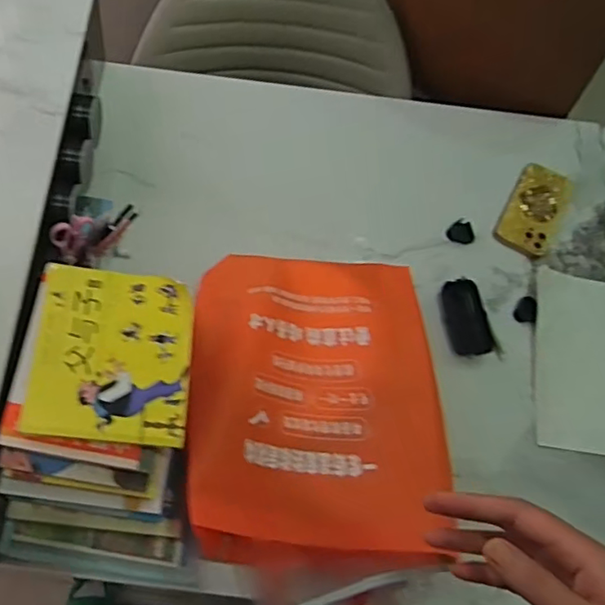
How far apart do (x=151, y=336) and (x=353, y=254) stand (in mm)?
385

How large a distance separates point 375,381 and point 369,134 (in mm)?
371

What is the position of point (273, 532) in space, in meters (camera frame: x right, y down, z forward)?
(-0.034, 0.249, 0.607)

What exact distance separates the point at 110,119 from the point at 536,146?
72.0 cm

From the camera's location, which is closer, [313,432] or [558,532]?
[558,532]

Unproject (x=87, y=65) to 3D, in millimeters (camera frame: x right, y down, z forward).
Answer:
(-313, -343, 798)

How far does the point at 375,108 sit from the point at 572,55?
389 millimetres

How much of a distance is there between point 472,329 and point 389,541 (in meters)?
0.368

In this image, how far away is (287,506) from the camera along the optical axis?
63.3 cm

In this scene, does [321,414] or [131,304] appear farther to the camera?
[321,414]

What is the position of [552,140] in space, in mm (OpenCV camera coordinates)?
(396, -262, 1059)

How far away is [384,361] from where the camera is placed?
2.466 feet

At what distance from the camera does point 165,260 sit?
2.832 feet

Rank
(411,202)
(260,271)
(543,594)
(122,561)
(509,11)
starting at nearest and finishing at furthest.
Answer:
(543,594), (122,561), (260,271), (411,202), (509,11)

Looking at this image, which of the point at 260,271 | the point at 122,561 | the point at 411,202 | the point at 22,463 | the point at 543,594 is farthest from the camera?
the point at 411,202

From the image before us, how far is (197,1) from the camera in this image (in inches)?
38.24

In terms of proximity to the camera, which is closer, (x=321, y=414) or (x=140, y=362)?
(x=140, y=362)

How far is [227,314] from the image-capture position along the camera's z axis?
72.0cm

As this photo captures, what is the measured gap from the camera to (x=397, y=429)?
0.716 meters

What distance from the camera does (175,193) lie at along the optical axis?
2.807 feet

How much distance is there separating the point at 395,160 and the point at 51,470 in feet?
2.147

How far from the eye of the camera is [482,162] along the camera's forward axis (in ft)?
3.204

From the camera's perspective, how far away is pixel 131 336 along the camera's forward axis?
595mm
